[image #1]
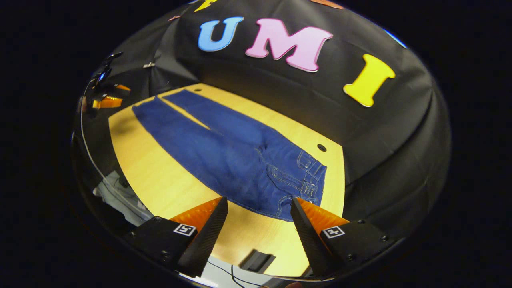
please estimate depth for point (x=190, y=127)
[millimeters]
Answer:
438 millimeters
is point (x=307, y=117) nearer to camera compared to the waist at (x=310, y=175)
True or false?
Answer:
false
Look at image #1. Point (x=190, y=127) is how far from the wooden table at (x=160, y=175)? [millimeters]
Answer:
243 millimeters
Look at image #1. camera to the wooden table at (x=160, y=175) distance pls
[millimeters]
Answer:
263 millimeters
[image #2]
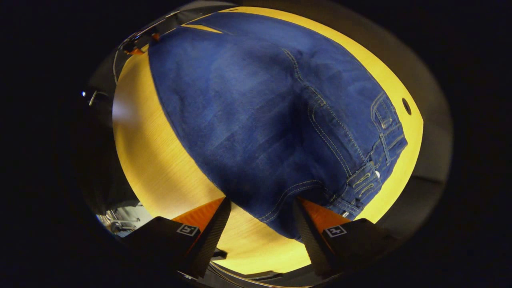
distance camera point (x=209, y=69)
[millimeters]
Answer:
138 millimeters
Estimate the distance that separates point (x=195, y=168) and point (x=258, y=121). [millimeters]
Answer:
95 millimeters
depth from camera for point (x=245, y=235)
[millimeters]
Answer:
132 millimeters
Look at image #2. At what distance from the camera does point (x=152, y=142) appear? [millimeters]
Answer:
142 millimeters
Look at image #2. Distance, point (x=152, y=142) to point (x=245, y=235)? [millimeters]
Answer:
199 millimeters
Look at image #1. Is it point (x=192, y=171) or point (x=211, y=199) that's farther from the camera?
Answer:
point (x=192, y=171)
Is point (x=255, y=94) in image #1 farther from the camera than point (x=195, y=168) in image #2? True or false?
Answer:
true
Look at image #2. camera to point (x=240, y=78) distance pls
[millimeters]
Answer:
133 millimeters
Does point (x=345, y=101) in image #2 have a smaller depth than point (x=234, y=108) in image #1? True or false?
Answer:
true
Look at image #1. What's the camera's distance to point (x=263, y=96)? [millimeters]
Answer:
634 millimeters
